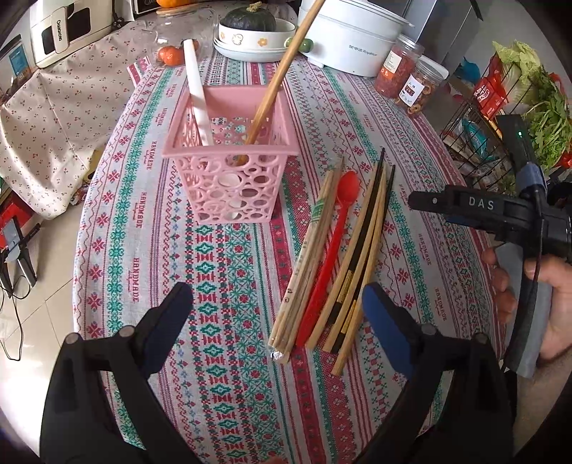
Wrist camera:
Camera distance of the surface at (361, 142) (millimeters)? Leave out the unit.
281
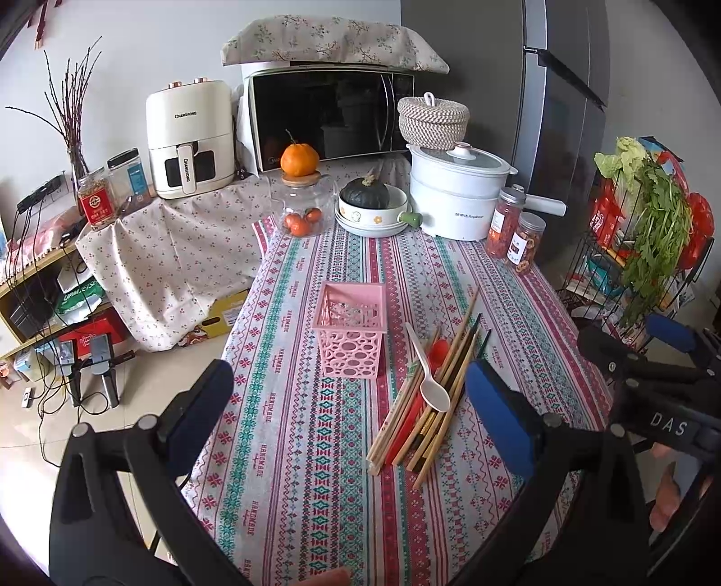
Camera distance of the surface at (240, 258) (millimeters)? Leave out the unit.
752
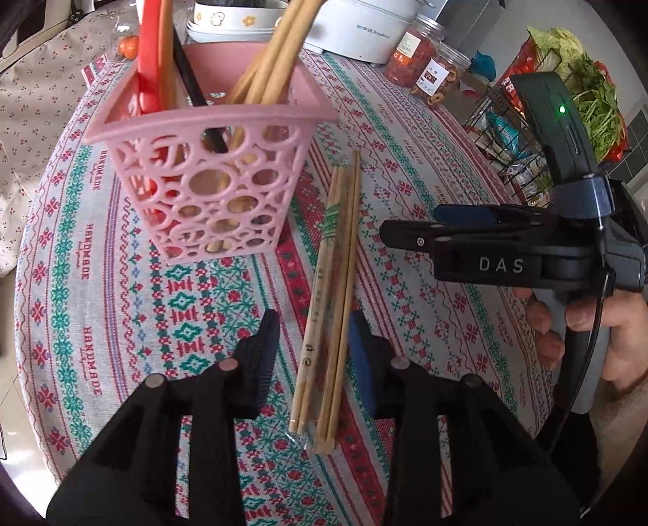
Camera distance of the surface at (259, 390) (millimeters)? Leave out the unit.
73
